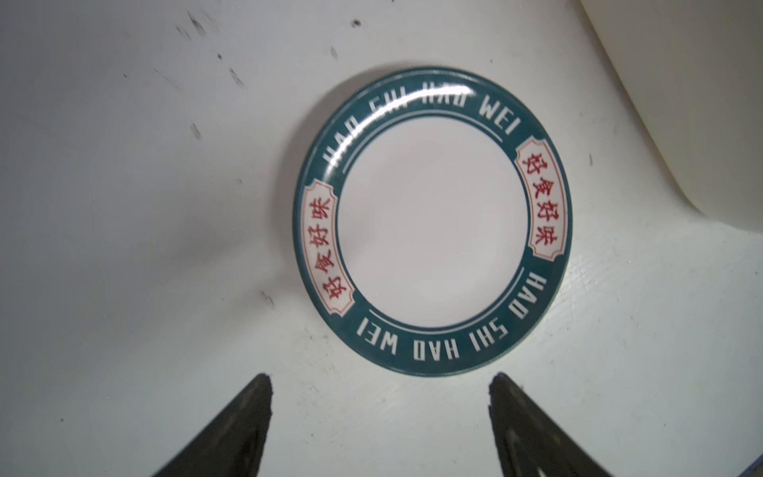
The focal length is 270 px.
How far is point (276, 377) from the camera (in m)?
0.174
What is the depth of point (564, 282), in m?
0.201
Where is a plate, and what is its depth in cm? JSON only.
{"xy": [433, 206], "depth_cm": 18.6}
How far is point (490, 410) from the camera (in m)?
0.096
